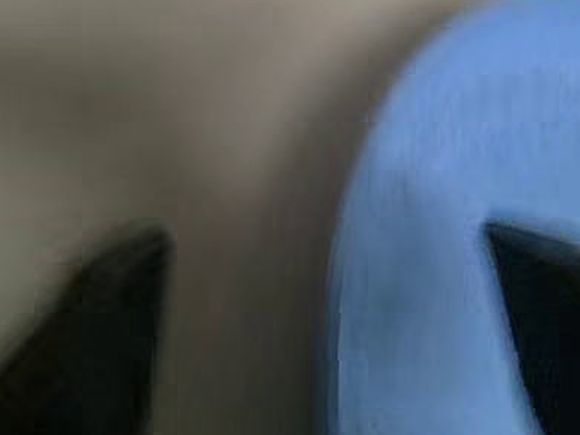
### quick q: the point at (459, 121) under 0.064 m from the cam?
no

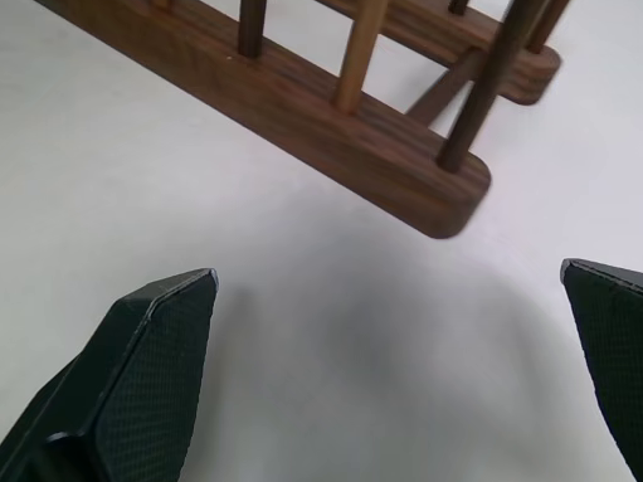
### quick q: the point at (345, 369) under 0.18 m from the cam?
yes

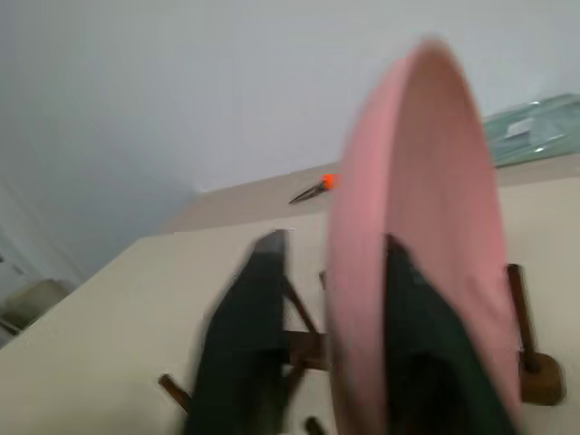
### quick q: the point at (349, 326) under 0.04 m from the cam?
no

